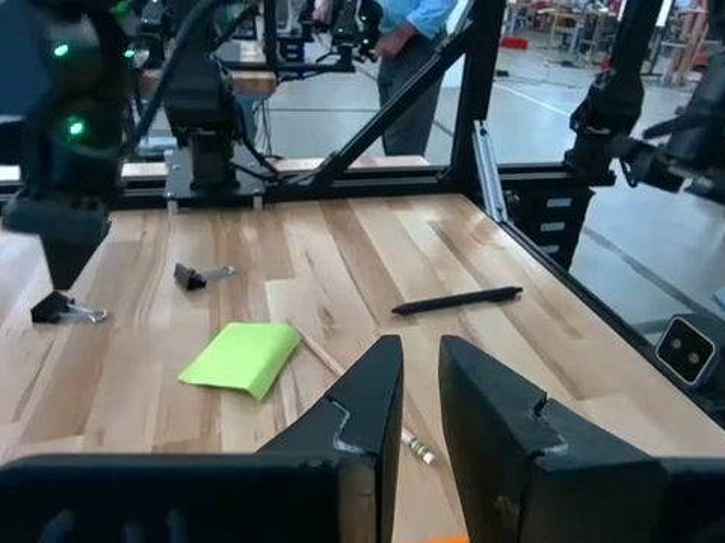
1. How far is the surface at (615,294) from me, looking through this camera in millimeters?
2175
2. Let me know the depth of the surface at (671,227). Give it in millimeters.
2871
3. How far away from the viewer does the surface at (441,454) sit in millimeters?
330
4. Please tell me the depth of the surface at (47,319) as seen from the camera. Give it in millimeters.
437
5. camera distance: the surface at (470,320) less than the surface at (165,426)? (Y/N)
N
